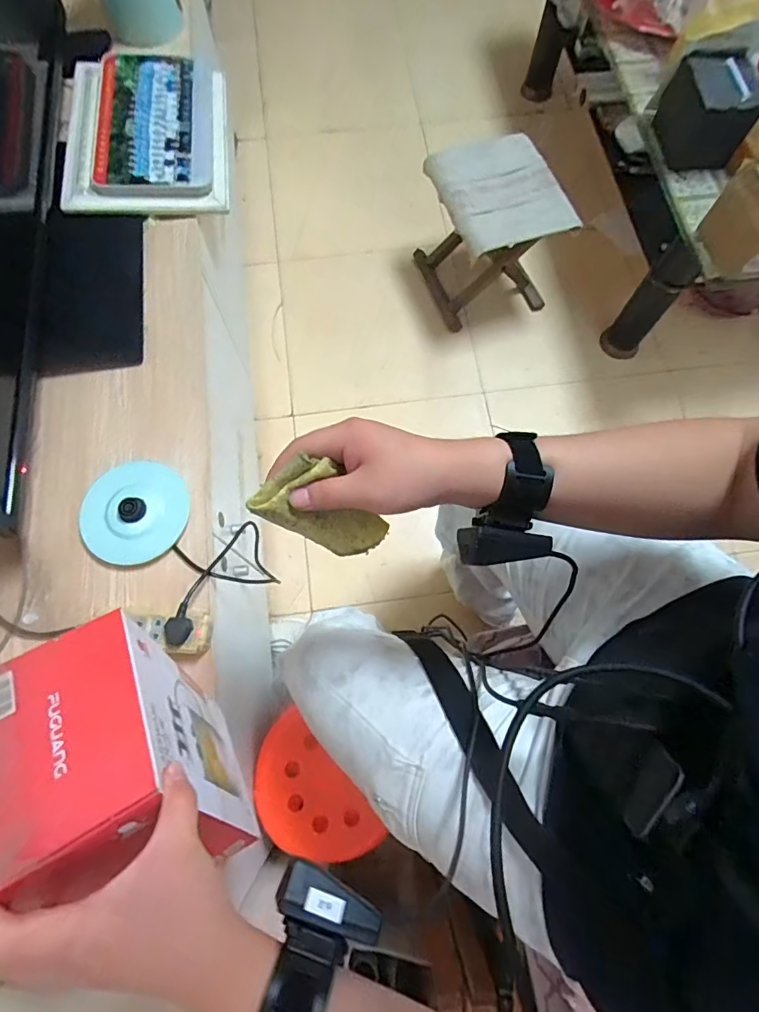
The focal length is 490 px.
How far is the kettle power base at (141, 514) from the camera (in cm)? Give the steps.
Endpoints: (78, 514), (190, 514)
Physical size ≈ 16.5 cm
Size in pixels = 190 - 78 = 112 px
Distance from the camera = focal length * physical size / size in pixels = 490 * 16.5 / 112 = 72.2 cm
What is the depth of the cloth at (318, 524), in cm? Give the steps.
Endpoints: (267, 479), (385, 536)
Physical size ≈ 10.1 cm
Size in pixels = sqrt((385 - 267)^2 + (536 - 479)^2) = 131 px
Distance from the camera = focal length * physical size / size in pixels = 490 * 10.1 / 131 = 37.8 cm
